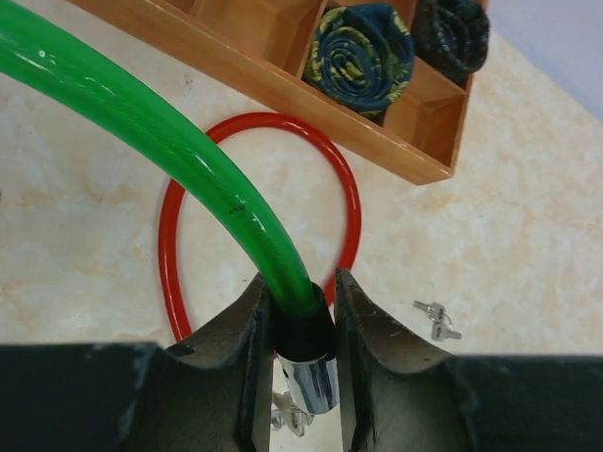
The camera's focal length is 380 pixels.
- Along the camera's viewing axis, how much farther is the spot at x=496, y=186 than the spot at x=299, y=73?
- roughly 16.9 cm
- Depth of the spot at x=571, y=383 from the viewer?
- roughly 3.2 cm
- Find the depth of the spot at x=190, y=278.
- roughly 28.6 cm
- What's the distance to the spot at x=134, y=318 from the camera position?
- roughly 26.7 cm
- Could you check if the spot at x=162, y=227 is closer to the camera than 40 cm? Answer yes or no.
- yes
